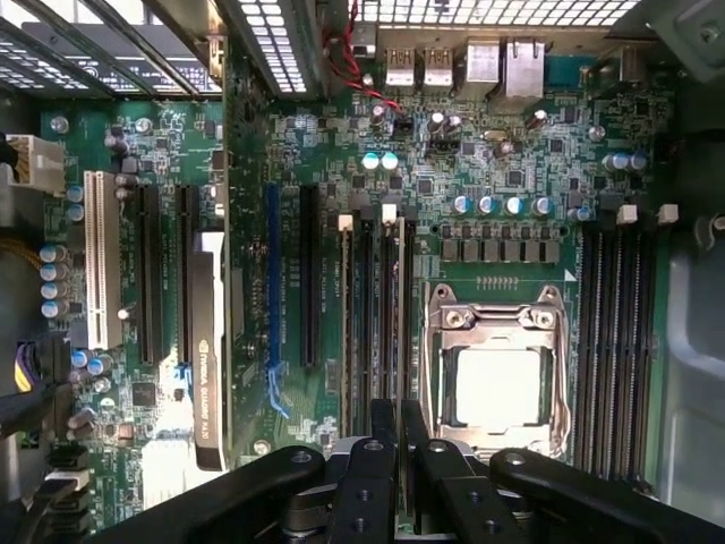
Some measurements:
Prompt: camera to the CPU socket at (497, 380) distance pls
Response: approximately 22.6 centimetres

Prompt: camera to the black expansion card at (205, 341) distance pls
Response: approximately 16.0 centimetres

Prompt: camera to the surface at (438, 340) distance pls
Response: approximately 22.8 centimetres

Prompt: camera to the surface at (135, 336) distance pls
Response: approximately 22.9 centimetres

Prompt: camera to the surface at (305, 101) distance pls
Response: approximately 22.3 centimetres

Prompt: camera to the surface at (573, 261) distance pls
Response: approximately 23.0 centimetres

